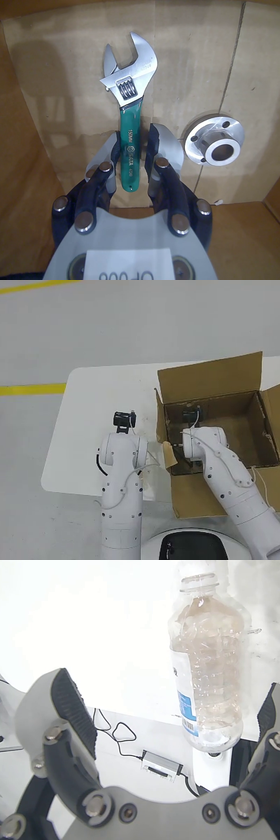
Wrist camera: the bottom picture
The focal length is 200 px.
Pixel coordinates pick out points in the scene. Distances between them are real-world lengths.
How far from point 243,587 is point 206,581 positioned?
5.3cm

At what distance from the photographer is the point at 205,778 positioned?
0.76 meters

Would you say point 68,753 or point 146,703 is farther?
point 146,703

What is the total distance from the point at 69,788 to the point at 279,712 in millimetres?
101

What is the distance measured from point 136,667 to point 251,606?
153mm

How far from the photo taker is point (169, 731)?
4.057 feet

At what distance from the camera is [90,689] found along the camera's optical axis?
32.0 centimetres

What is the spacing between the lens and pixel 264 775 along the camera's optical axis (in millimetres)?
69

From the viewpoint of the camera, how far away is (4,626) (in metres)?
0.32

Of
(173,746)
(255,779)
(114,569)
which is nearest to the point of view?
(255,779)

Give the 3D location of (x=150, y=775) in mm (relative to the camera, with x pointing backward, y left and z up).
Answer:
(-1509, -85, -551)

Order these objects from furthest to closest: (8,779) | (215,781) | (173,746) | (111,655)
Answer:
(8,779) > (173,746) > (215,781) > (111,655)

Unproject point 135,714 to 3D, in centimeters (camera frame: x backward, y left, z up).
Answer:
(-31.1, 0.6, -2.1)

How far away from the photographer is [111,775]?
1.73 m

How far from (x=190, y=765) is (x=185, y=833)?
4.563 feet

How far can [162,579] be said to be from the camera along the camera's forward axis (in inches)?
7.09

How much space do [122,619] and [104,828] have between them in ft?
0.69

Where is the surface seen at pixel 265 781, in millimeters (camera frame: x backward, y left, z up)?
(-67, -44, -30)

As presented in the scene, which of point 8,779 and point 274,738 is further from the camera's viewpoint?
point 8,779

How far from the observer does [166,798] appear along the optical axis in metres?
1.60

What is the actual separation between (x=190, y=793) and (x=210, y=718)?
1463 mm

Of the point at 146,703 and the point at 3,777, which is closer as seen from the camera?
the point at 146,703

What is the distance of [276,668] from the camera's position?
0.18 m
